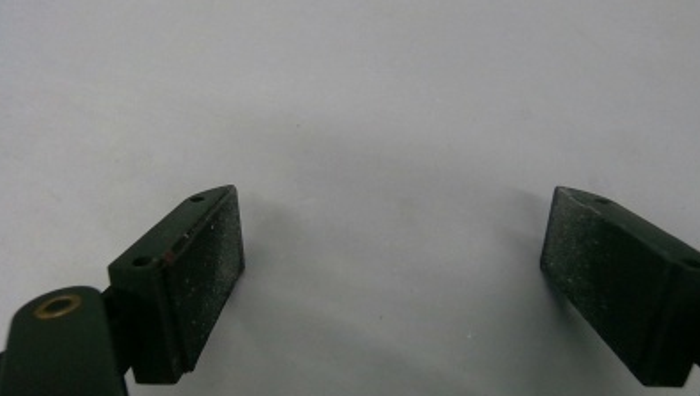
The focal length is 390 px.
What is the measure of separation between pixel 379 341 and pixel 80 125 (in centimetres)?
13.4

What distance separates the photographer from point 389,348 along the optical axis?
120mm

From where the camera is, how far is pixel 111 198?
13.8cm

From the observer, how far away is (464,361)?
4.66 inches

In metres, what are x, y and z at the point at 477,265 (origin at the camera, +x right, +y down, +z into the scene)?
(0.042, 0.022, 0.128)

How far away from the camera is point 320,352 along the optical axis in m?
0.12

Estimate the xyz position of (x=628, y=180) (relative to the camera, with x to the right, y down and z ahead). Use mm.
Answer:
(100, -6, 135)

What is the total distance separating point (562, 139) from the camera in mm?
141

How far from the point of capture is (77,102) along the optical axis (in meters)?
0.15

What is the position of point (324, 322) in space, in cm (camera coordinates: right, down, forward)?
(-0.8, 3.9, 12.3)

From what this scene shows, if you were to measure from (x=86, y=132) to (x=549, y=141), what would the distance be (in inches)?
6.80

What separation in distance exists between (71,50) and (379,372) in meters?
0.17

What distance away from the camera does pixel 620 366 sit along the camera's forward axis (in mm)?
119

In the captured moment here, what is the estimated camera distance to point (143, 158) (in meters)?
0.14

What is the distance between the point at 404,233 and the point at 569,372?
0.218 feet

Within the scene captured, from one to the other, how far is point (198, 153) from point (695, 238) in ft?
0.58

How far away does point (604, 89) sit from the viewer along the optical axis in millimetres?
145

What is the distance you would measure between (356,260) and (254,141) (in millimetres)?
56
